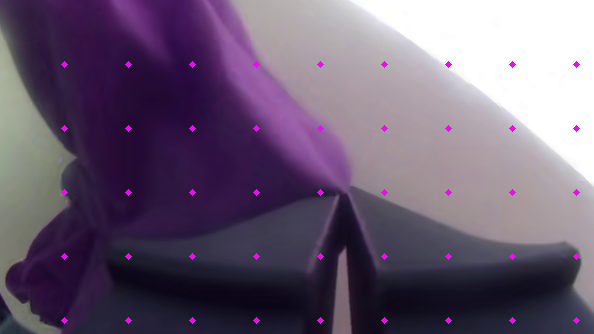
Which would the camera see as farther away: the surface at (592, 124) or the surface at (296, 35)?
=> the surface at (592, 124)
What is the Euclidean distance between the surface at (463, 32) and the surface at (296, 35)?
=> approx. 0.377 metres
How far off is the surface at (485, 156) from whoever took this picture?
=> approx. 0.319 metres
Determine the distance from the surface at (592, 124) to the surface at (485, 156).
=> approx. 0.374 metres
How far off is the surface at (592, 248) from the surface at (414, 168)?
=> approx. 0.268 metres
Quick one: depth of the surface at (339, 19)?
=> approx. 0.372 metres
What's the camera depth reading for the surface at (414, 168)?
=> approx. 0.304 metres
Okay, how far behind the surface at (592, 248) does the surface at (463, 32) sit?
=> approx. 0.251 metres
